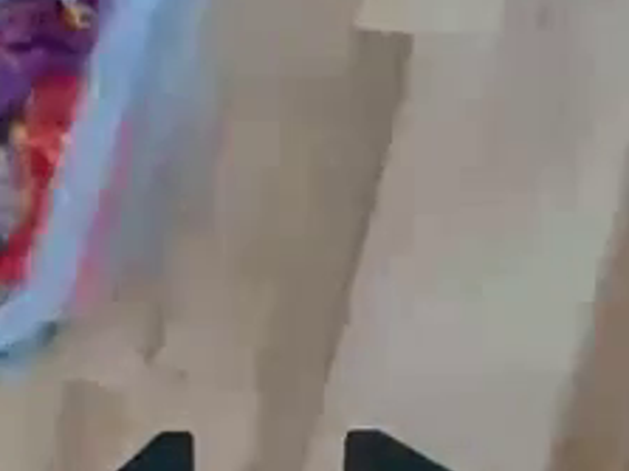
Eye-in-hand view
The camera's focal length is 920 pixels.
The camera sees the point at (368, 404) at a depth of 11.5 inches.
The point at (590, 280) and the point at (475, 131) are 2.4 inches apart.
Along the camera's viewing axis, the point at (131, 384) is 12.2 inches out.
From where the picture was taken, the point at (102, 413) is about 12.2 inches away.
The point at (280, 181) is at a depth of 12.6 inches.
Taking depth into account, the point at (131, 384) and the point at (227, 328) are 1.6 inches apart.
